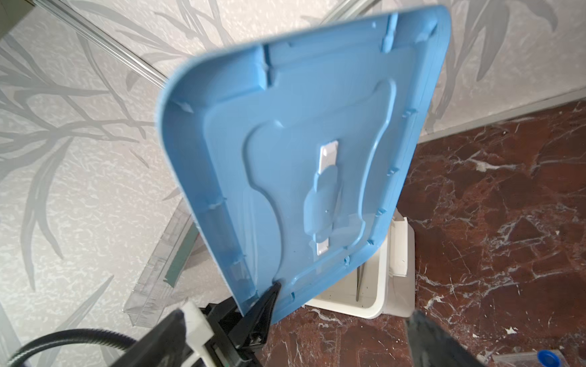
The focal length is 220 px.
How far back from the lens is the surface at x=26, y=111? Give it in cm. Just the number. 58.8
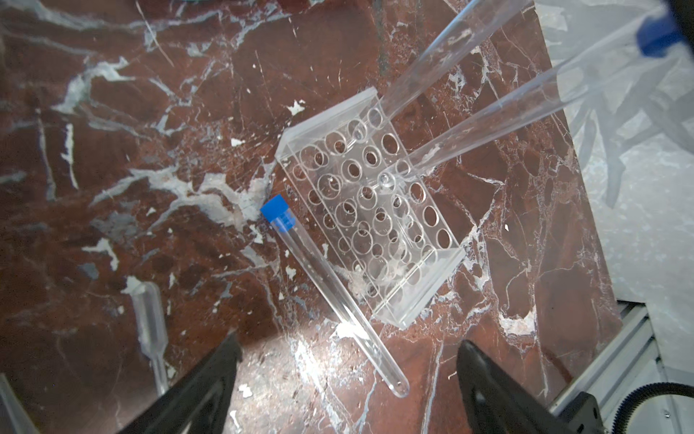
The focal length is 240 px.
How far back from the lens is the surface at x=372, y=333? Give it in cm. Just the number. 18.1
